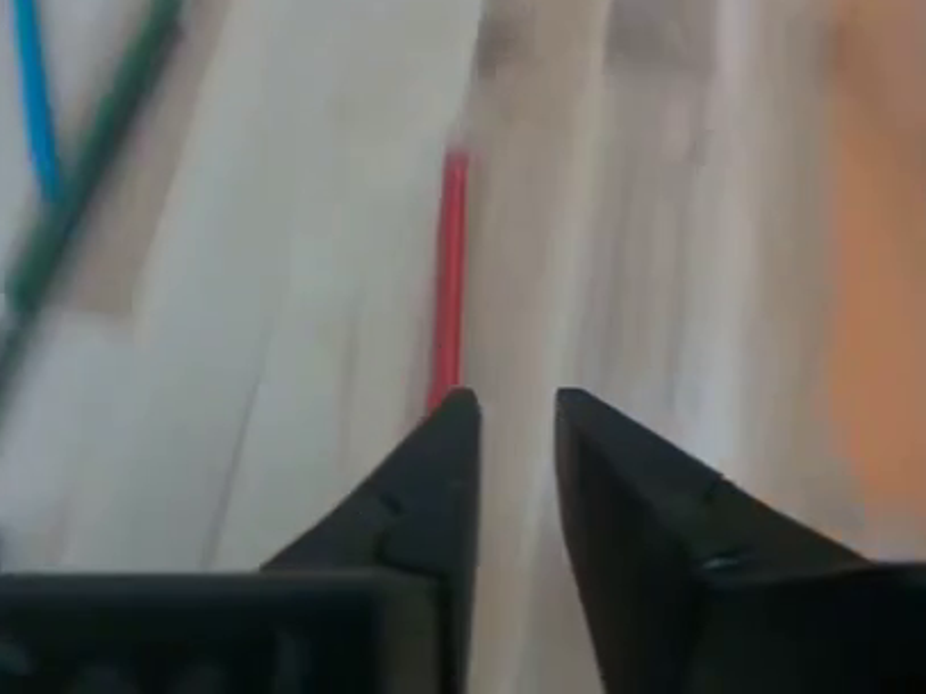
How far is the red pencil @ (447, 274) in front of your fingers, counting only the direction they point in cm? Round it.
12 cm
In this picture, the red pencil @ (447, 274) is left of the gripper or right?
left
